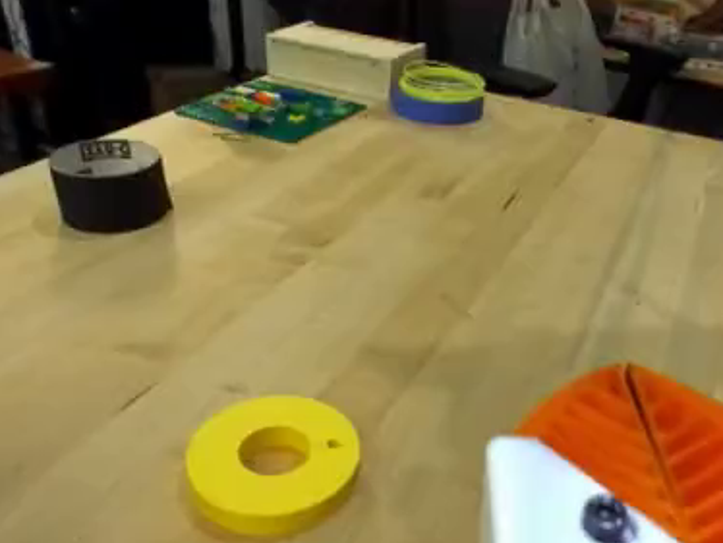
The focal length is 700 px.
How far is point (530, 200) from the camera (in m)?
0.696
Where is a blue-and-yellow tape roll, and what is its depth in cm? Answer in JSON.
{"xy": [439, 91], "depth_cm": 86.2}
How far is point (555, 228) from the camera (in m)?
0.648
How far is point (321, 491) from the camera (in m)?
0.348
